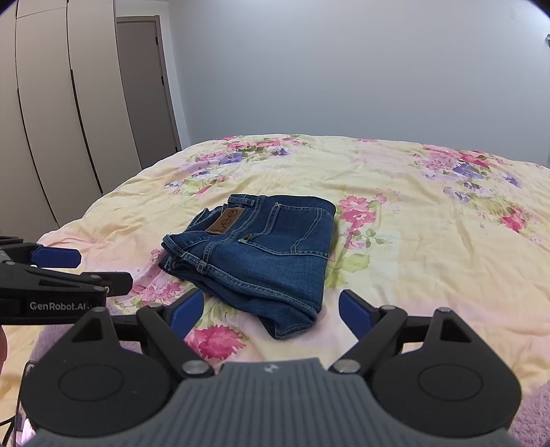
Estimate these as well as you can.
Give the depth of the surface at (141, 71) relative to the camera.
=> Approximately 2.132 metres.
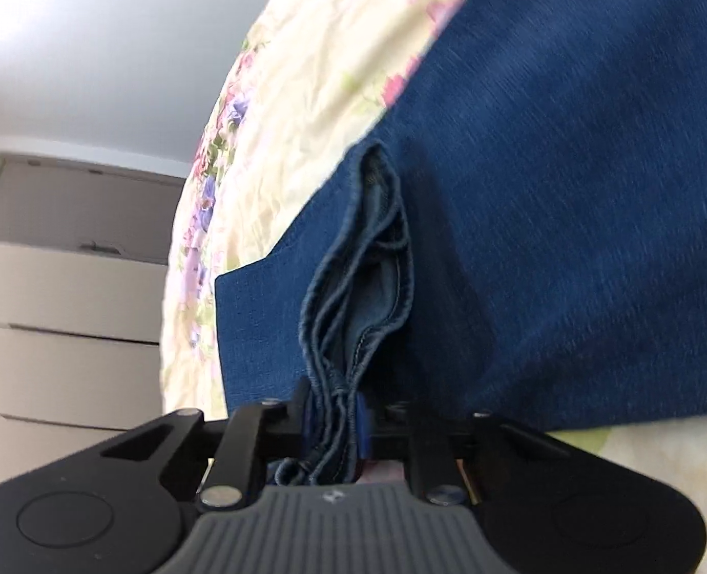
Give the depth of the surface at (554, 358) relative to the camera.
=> Approximately 0.119 metres.
